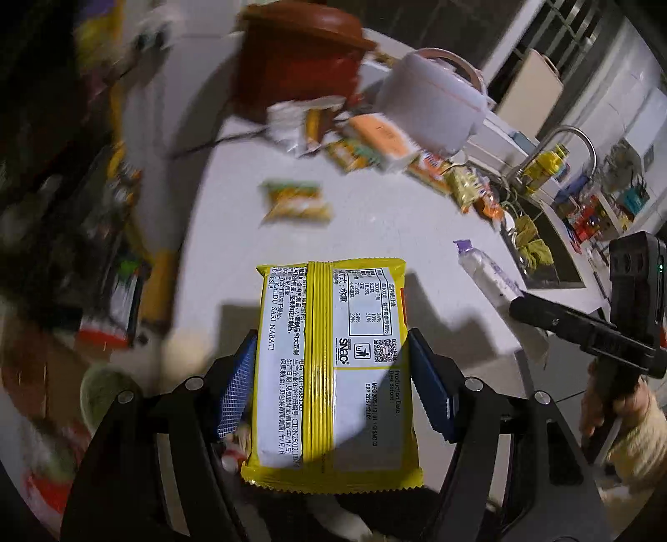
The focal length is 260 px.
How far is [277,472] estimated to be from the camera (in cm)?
7.0

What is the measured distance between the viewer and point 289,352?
0.099 m

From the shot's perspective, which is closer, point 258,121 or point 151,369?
point 258,121

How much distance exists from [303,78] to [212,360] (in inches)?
13.72

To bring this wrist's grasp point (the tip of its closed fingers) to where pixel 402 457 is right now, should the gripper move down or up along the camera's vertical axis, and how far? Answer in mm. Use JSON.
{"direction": "down", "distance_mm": 33}

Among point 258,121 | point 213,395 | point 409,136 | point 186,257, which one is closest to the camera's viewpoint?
point 213,395

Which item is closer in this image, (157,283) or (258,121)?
(258,121)

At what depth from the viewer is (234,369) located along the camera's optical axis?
0.081 metres

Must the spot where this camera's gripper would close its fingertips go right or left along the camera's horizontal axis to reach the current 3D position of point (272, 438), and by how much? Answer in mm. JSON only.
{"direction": "left", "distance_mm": 23}

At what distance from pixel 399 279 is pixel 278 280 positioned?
0.057 metres

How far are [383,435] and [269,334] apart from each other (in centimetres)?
6.1

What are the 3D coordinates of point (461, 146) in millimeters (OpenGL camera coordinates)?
(251, 249, -422)

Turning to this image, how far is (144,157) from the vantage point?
1.619 ft

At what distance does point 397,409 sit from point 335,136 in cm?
42.2

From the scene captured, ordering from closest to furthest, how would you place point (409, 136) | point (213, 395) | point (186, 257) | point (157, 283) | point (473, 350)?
1. point (213, 395)
2. point (186, 257)
3. point (473, 350)
4. point (409, 136)
5. point (157, 283)

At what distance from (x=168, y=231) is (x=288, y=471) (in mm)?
892

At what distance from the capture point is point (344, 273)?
0.119 metres

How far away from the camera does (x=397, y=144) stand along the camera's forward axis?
369 millimetres

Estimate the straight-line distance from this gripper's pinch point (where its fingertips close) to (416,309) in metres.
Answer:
0.147

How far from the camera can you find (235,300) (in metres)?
0.193

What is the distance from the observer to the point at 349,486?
66mm

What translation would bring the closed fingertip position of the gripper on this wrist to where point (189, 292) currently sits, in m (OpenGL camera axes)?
(-0.117, 0.018, -0.051)

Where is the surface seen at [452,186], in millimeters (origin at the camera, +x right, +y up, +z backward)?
(212, 155, -414)

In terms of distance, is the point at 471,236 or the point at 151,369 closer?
the point at 471,236

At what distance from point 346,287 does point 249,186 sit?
0.209 metres

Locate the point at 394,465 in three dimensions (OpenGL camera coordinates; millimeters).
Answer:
(21, -70, -71)

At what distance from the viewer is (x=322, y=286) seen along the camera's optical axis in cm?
11.5
